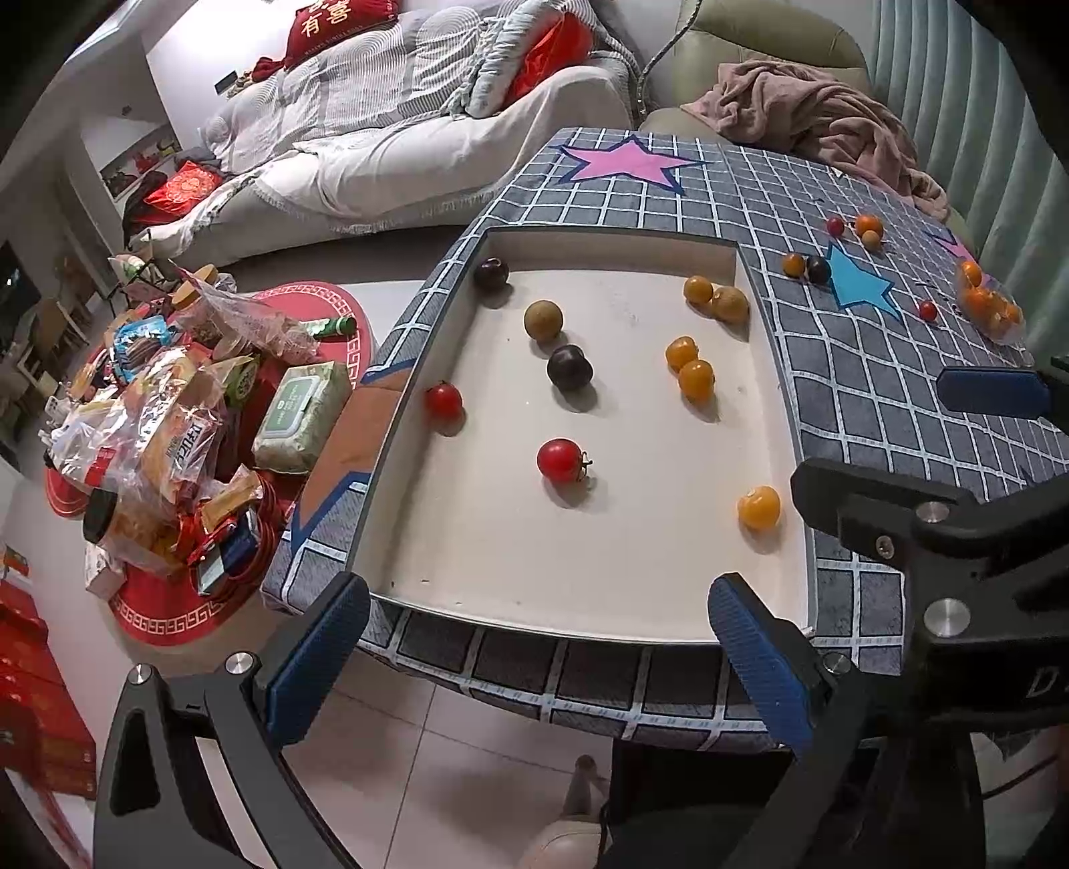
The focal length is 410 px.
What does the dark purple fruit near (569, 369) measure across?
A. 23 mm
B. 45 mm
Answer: A. 23 mm
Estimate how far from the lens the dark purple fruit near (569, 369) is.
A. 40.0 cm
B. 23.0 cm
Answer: B. 23.0 cm
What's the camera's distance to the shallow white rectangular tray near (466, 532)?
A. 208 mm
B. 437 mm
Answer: A. 208 mm
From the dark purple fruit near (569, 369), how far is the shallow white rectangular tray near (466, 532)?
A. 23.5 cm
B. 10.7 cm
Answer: B. 10.7 cm
